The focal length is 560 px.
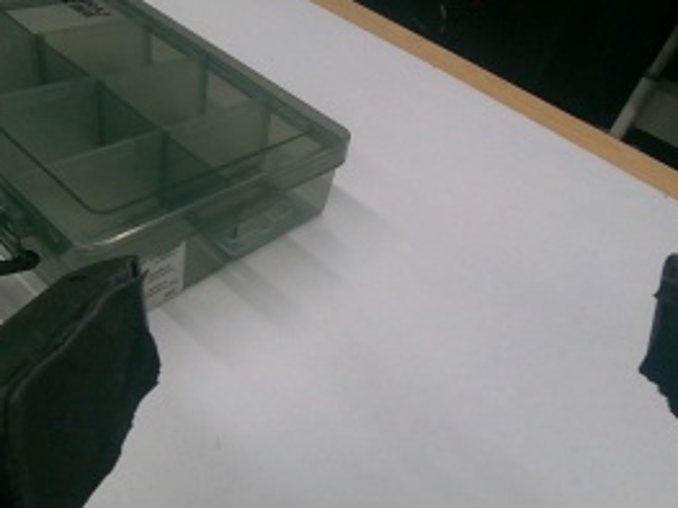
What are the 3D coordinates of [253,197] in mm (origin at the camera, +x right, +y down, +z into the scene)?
(-32, -22, 214)

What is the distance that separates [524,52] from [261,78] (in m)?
1.721

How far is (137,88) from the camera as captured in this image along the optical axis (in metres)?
0.265

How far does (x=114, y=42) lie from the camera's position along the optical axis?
29.5cm

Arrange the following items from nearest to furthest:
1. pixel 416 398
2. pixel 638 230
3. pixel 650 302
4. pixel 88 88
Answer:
pixel 416 398 < pixel 88 88 < pixel 650 302 < pixel 638 230

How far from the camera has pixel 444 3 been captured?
1.920 m

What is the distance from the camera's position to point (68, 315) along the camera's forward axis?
0.072 m

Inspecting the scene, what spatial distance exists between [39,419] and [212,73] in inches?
10.14

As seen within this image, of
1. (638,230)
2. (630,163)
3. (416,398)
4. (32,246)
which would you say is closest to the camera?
(32,246)

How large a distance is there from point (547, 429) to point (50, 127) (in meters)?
0.241

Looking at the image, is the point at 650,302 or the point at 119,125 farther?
the point at 650,302

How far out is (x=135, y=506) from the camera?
16.5cm

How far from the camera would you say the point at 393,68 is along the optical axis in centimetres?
43.4

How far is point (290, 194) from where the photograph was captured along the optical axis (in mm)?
234

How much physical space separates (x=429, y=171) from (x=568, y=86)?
1712 millimetres

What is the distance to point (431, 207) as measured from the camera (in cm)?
30.8

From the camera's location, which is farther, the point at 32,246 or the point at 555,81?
the point at 555,81

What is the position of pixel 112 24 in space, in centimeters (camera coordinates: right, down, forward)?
(-11.8, -11.9, 28.9)

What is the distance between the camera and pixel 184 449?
0.180 m

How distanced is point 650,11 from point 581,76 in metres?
0.265

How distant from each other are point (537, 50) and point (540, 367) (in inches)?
66.99

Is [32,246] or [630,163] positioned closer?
[32,246]

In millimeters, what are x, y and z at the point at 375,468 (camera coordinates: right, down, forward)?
(12, 72, 190)
